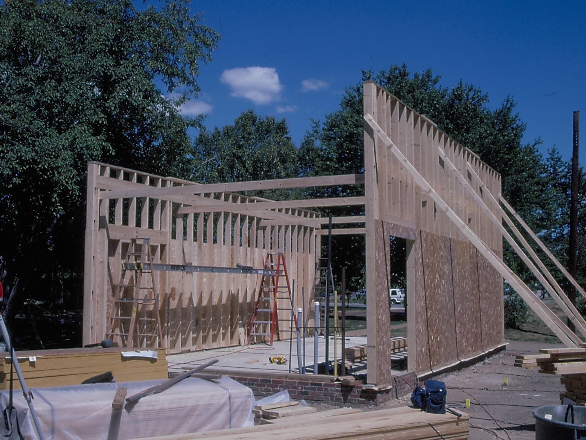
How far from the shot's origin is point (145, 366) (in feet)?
26.5

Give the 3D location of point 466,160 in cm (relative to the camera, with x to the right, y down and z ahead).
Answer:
(387, -133, 1372)

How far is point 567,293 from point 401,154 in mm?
15937

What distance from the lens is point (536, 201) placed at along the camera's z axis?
25.7 meters

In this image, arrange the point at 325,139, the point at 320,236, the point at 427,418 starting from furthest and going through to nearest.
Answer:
the point at 325,139
the point at 320,236
the point at 427,418

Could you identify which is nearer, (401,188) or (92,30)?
(401,188)

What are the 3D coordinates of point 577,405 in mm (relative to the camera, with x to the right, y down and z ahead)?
(2786, 1822, 5989)

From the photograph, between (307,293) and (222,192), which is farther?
(307,293)

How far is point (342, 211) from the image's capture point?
24.9 meters

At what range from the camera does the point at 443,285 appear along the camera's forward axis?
439 inches

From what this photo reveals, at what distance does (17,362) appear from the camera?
5897 mm

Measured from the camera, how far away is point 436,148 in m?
11.6

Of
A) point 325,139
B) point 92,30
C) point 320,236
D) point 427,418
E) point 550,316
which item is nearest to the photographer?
point 427,418

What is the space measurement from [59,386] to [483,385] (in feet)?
23.8

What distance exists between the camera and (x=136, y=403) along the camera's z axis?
20.1 ft

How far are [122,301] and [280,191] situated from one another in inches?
706

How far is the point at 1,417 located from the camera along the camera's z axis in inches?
219

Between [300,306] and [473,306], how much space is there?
455 centimetres

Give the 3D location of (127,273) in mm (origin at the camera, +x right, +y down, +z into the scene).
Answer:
(-3117, 1013, 11337)

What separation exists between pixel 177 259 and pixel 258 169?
17.1 m

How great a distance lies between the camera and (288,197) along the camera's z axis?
1148 inches

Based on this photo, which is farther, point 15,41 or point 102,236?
point 15,41

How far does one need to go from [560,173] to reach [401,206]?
34138 mm
